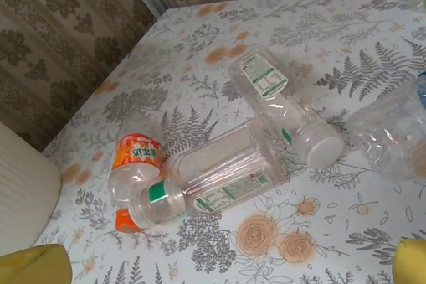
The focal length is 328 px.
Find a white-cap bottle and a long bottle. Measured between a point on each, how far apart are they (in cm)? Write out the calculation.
White-cap bottle: pixel (292, 111), depth ≈ 31.5 cm
Long bottle: pixel (225, 179), depth ≈ 30.1 cm
Gap across the image ≈ 9.0 cm
Depth gap = 31.5 − 30.1 = 1.4 cm
Straight-line distance = √(gap across the image² + depth gap²) = √(9.0² + 1.4²) = 9.1 cm
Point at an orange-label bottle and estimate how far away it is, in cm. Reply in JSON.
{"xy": [135, 157], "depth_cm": 38.7}
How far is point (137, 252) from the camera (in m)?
0.361
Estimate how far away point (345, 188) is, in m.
0.294
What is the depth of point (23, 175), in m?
0.455
